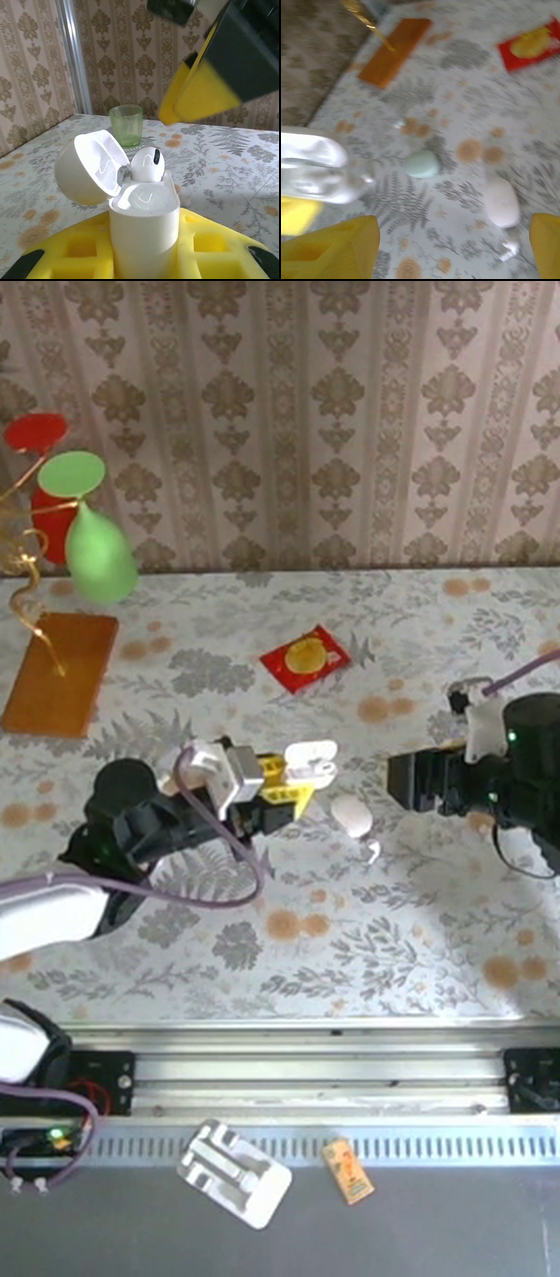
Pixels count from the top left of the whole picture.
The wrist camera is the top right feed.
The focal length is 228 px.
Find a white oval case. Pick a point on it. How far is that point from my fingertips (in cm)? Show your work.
Where the fingertips would meet: at (454, 225), depth ≈ 9.3 cm
White oval case: at (502, 201), depth ≈ 27.1 cm
Ahead = object depth - fingertip depth = 27.1 - 9.3 = 17.8 cm
Right of the fingertips ≈ 5.9 cm
Down from the fingertips ≈ 3.9 cm
Distance = √(ahead² + right² + down²) = √(17.8² + 5.9² + 3.9²) = 19.2 cm
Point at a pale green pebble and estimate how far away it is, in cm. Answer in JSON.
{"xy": [421, 163], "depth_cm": 35.4}
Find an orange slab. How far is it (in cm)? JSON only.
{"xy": [394, 52], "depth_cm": 56.9}
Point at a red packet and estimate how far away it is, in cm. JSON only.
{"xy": [534, 44], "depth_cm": 36.8}
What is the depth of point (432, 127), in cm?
41.4
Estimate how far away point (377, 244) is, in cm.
9.3
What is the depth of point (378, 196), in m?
0.397
